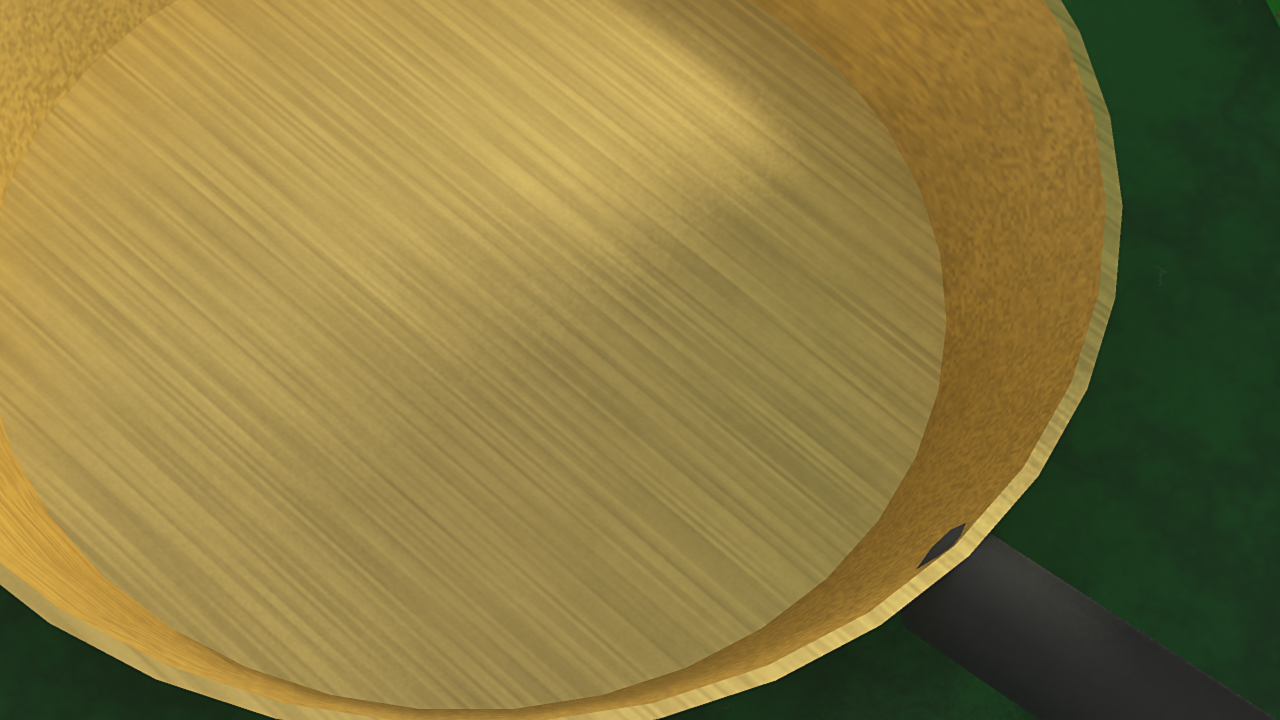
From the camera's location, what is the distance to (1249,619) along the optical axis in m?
0.586

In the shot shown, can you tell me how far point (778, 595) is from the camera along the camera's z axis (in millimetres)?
579

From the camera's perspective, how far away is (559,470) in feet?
1.942

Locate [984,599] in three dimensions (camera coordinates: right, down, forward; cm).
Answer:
(5.8, 4.0, 53.4)

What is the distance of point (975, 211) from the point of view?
2.026 ft

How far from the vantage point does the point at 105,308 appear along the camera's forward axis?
607 mm

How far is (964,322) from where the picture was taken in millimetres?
609

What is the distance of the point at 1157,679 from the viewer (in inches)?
20.42

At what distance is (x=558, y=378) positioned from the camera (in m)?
0.603

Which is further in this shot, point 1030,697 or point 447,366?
point 447,366

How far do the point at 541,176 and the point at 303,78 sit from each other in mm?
54

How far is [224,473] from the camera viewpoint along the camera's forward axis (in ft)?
1.928

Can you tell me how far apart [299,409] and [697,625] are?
0.087m

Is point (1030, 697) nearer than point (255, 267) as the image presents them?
Yes

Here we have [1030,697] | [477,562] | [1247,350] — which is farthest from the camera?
[1247,350]

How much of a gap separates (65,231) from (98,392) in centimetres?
3.8

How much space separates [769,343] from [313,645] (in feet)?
0.355

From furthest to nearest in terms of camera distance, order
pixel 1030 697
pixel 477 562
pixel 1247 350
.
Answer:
pixel 1247 350 > pixel 477 562 > pixel 1030 697

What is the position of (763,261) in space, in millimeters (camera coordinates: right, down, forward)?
(24, -19, 621)

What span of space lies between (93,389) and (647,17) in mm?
142

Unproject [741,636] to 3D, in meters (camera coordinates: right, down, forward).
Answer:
(0.018, 0.050, 0.574)

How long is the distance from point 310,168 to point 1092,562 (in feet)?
0.564
